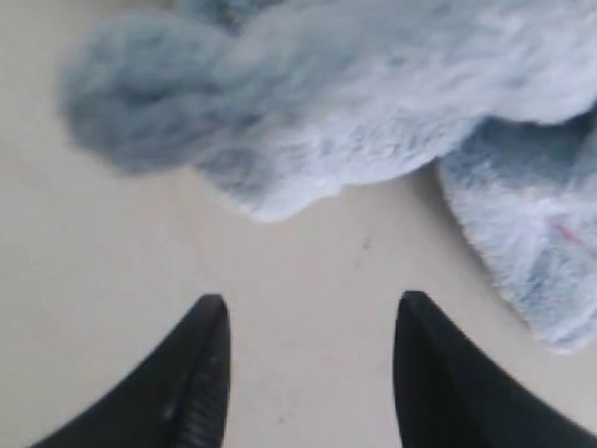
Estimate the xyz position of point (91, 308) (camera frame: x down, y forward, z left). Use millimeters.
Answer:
(22, 171, 56)

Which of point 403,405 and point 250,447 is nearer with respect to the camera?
point 403,405

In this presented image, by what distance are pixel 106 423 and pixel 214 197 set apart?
101mm

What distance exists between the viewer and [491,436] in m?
0.073

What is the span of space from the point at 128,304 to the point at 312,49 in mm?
98

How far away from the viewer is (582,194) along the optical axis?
12.7 centimetres

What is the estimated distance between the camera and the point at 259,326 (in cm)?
18.6

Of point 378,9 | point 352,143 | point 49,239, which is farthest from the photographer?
point 49,239

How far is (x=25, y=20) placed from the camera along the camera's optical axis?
14.7cm

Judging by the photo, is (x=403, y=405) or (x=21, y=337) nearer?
(x=403, y=405)

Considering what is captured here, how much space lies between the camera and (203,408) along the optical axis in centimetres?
9.9

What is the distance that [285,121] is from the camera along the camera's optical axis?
112mm

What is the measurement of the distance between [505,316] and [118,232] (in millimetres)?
130

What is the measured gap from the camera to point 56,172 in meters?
0.159

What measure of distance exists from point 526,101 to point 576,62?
0.035ft

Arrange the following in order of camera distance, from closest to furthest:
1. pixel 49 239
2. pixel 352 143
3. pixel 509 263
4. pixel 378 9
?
pixel 378 9 → pixel 352 143 → pixel 49 239 → pixel 509 263

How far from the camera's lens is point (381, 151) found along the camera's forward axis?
13.3 centimetres

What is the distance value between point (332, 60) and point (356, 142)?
27mm

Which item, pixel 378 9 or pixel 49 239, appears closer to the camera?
pixel 378 9

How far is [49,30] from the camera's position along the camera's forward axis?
0.489 feet

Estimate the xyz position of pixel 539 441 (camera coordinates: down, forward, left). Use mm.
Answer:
(25, 72, -28)

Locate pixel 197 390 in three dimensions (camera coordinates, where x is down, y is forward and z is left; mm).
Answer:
(24, 93, 15)
